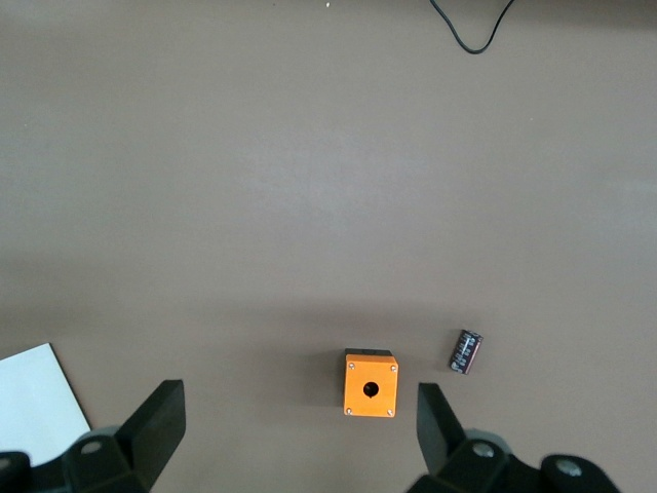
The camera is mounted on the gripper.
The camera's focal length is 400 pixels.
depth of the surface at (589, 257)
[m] 0.613 m.
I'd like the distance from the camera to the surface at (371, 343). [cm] 61.7 cm.
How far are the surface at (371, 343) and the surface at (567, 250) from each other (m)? 0.337 m.
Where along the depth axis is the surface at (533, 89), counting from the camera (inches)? 23.6 in.
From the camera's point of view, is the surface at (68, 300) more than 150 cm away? No.
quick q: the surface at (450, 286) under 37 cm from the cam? No.
